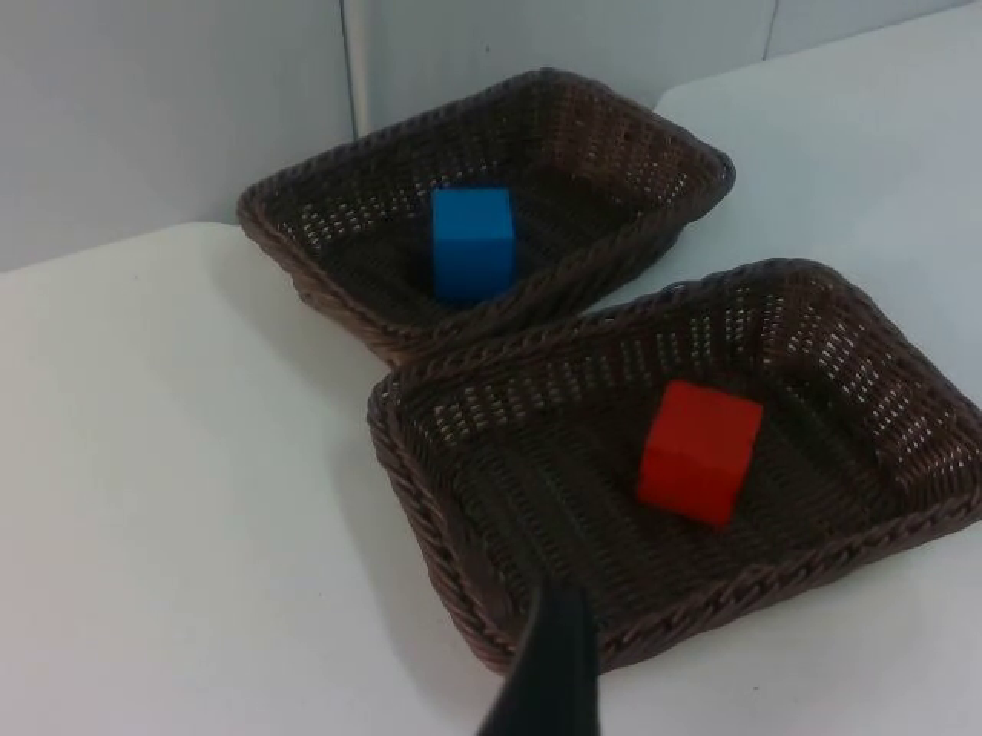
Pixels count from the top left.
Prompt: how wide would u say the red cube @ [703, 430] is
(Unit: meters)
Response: 0.050m.

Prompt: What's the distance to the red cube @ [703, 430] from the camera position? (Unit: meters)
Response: 0.475m.

